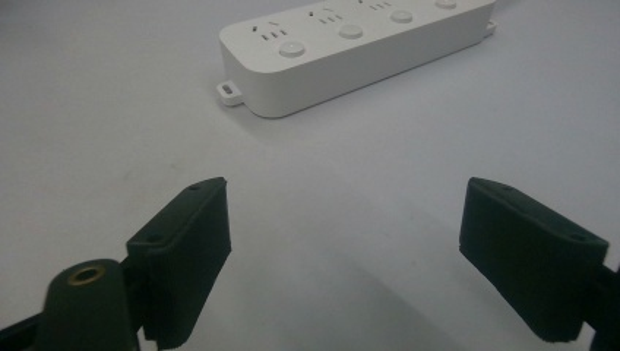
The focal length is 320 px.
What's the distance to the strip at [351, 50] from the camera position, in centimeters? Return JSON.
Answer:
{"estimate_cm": 18.6}
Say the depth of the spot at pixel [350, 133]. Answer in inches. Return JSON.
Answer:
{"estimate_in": 7.3}
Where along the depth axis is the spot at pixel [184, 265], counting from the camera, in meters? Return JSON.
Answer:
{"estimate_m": 0.069}
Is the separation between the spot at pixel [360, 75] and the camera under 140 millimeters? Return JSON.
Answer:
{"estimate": false}
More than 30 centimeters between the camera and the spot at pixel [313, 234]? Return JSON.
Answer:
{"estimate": false}
